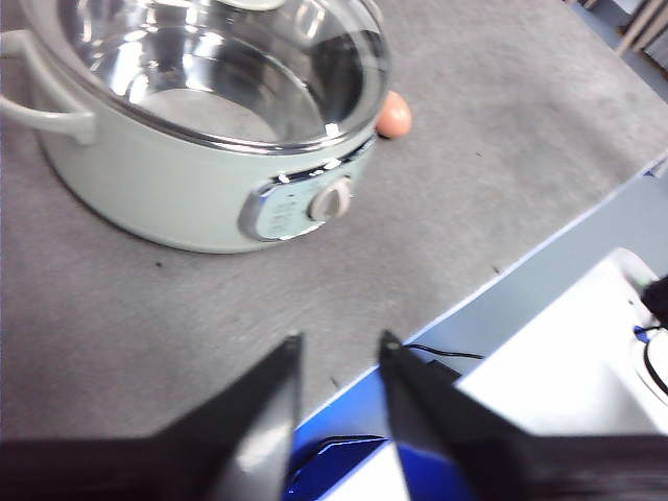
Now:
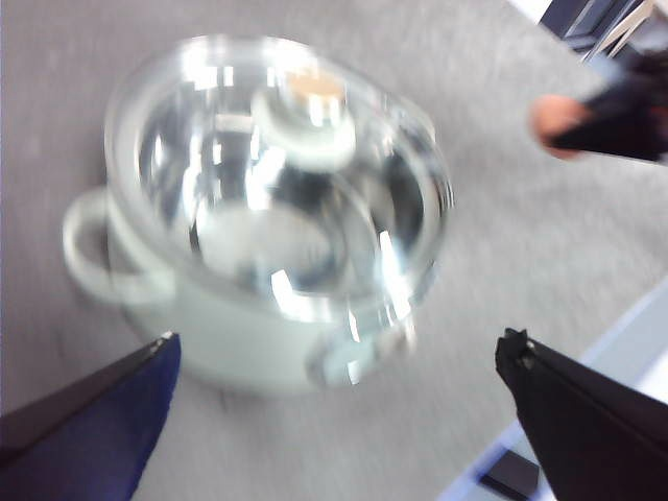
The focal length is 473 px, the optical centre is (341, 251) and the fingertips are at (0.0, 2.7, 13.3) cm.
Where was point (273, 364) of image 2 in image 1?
[205, 210]
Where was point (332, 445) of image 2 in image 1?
[268, 305]
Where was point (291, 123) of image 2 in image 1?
out of view
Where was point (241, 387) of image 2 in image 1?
[175, 239]
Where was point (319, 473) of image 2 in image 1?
[251, 325]
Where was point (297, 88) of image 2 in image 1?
out of view
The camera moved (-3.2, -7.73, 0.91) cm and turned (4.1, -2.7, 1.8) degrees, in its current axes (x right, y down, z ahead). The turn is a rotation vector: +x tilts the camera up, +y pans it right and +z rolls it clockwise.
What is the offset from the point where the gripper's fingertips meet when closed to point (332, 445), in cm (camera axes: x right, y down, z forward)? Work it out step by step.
Match in image 1: (268, 305)
Lens distortion: small
Corrected for the turn = (268, 305) rotated by (-4.1, 2.7, -1.8) degrees = (292, 341)
Parallax in y = 341 - 445 = -104 px
Pixels from centre = 341 - 251 = 90 px
Depth = (focal length * move down - pixels from centre * move ahead) / parallax = (473 * (-7.73) - 90 * 0.91) / (-104) = (-3656.29 - 81.9) / (-104) = -3738.19 / (-104) = 35.9 cm
Right of the camera = (x - centre x) * depth / focal length = (332 - 341) * 35.9 / 473 = -0.7 cm
Down from the camera = (y - centre y) * depth / focal length = (445 - 251) * 35.9 / 473 = 14.7 cm
Offset = (right, down, depth) - fingertips = (-0.7, 14.7, 35.9) - (0.0, 2.7, 13.3) = (-0.7, 12.0, 22.6) cm
Between the fingers? no
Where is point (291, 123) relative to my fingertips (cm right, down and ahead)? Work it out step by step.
Match in image 1: out of view, so can't triangulate
Estimated depth ≈ 28.5 cm
Right of the camera = (x - centre x) * depth / focal length = (291 - 341) * 28.5 / 473 = -3.0 cm
Down from the camera = (y - centre y) * depth / focal length = (123 - 251) * 28.5 / 473 = -7.7 cm
Offset = (right, down, depth) - fingertips = (-3.0, -7.7, 28.5) - (0.0, 2.7, 13.3) = (-3.0, -10.4, 15.2) cm
Between the fingers? no
